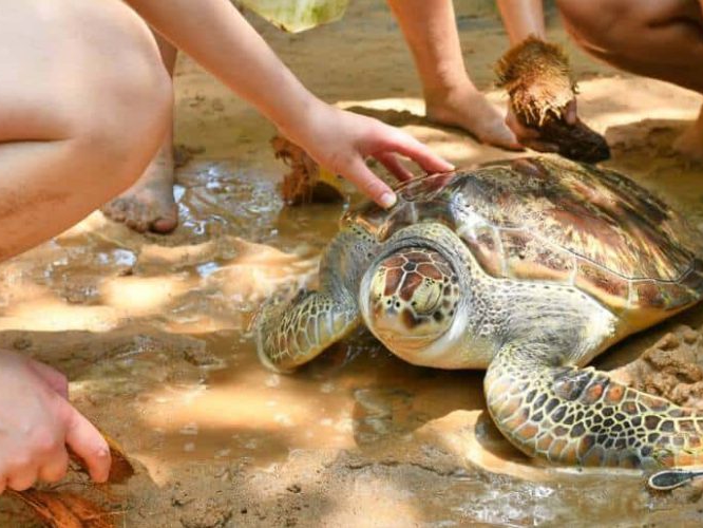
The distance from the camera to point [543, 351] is 1.7 m.
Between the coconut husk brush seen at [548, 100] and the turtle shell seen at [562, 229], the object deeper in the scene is the coconut husk brush.
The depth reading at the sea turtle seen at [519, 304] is 1.7 m.
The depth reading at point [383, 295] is 1.7 m.
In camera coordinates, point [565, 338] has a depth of 1.7 m.
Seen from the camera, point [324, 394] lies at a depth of 1.7 m.
